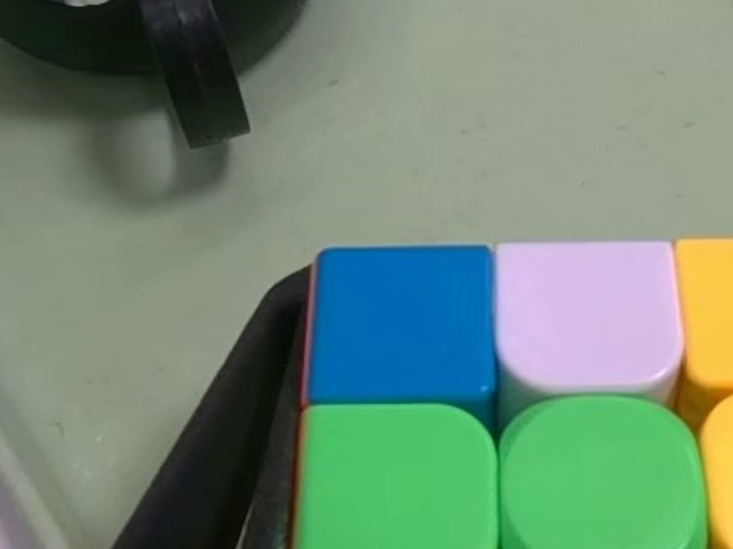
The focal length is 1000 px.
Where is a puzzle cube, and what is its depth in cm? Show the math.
Location: (599, 451)
Edge pixels: (501, 504), (703, 487)
Size in the image = sqrt((703 - 501)^2 + (504 - 487)^2) = 203 px
Real size: about 1.7 cm
Distance = focal length * real size / size in the image = 1000 * 1.7 / 203 = 8.4 cm
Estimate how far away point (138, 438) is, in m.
0.155
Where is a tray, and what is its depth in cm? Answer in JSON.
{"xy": [551, 77], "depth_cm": 19.0}
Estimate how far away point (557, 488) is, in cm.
8.5
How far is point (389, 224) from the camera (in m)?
0.174
